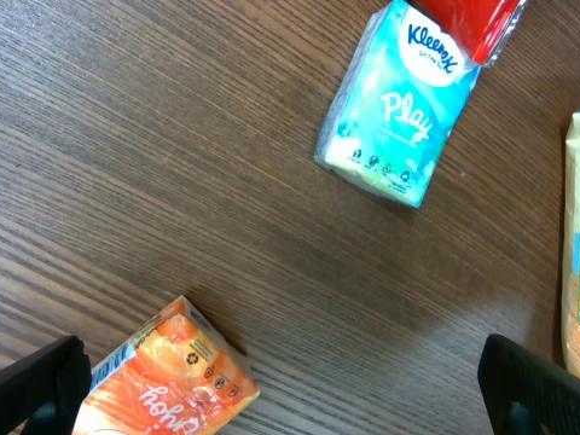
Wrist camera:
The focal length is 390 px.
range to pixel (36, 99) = 156 millimetres.
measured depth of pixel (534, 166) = 219 millimetres.
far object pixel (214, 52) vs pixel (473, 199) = Pixel (473, 199).
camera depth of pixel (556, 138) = 220 millimetres.
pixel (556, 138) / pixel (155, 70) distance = 214 millimetres.
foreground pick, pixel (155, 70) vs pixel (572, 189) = Pixel (155, 70).
